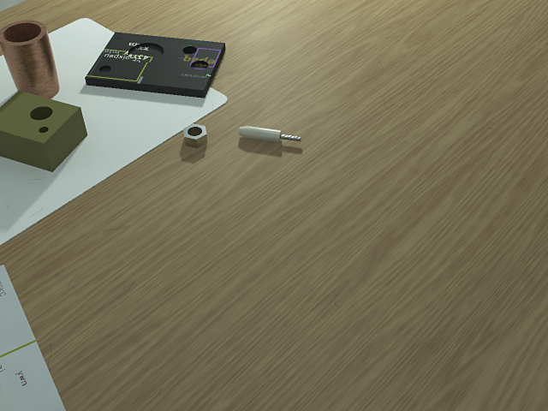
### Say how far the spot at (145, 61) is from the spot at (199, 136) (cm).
13.6 cm.

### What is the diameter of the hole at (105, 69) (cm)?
1.2 cm.

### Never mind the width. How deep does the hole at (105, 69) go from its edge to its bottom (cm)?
0.3 cm.

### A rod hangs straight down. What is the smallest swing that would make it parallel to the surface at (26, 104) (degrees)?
90°.

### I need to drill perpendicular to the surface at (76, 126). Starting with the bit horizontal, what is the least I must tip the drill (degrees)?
0°.

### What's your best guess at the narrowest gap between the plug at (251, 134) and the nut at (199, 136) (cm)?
2.8 cm.

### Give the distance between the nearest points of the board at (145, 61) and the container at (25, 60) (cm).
2.4 cm.

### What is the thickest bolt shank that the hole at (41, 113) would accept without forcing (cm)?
1.9 cm.

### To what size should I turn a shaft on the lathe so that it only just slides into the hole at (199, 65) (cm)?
1.7 cm.

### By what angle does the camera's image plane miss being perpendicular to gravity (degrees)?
45°.

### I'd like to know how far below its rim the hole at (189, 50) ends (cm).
0.8 cm.

